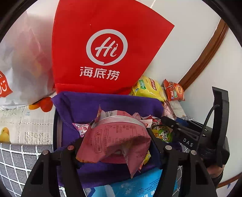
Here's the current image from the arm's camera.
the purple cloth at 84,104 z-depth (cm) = 22.9
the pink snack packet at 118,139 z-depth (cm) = 7.9
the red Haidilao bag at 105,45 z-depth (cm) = 15.3
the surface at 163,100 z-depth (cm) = 37.3
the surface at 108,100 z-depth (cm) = 25.3
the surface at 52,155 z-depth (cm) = 6.1
